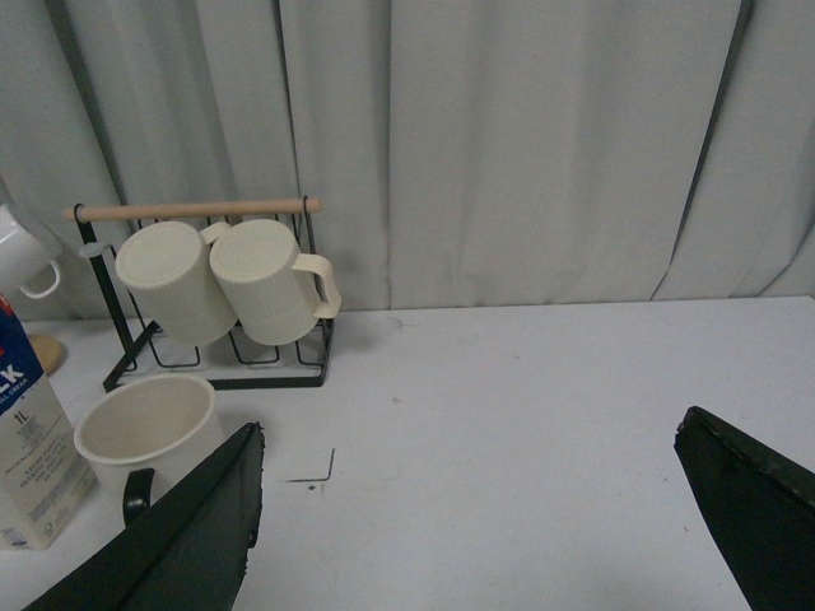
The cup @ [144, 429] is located 38.2 centimeters from the end effector's fingertips.
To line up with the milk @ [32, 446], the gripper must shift left.
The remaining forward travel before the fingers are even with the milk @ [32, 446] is 18.0 centimeters.
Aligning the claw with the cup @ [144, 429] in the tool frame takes 22.1 centimeters left and 21.5 centimeters down.
